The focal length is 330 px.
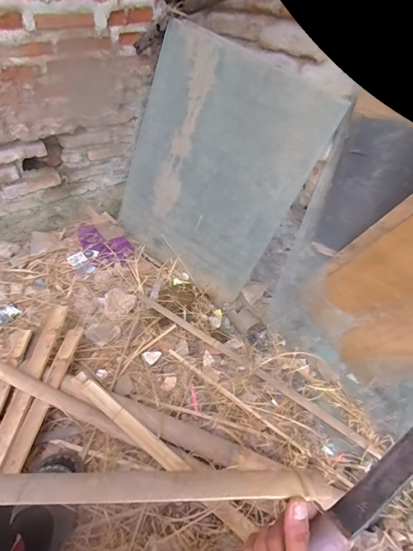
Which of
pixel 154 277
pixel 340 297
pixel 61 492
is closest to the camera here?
pixel 61 492

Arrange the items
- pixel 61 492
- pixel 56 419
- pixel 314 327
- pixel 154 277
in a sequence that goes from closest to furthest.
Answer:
pixel 61 492 → pixel 56 419 → pixel 314 327 → pixel 154 277

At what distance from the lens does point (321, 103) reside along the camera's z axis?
84.0 centimetres

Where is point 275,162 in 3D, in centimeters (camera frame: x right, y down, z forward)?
(20.2, -33.0, 95.5)

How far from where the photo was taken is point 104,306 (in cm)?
112.7

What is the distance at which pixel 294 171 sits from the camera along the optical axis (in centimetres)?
91.7

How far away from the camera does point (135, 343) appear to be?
1061 mm

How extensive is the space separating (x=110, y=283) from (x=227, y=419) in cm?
62.5

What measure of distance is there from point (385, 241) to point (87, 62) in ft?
3.471

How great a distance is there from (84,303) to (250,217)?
636mm

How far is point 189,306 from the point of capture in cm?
118.5

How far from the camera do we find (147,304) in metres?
1.158

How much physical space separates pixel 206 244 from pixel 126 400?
589 mm

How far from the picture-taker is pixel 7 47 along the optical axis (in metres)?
0.938

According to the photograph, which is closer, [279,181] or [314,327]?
[279,181]

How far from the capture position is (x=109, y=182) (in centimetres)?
140.3

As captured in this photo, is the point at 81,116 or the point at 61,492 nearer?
the point at 61,492

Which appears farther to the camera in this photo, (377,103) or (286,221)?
(286,221)

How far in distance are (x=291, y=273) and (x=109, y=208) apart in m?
0.875

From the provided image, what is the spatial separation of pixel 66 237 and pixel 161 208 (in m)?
0.427

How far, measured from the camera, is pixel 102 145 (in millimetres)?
1295

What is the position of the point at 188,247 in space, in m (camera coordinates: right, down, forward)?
(-0.070, -0.105, 1.242)

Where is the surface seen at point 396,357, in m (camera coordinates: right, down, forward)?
(0.530, 0.228, 0.911)
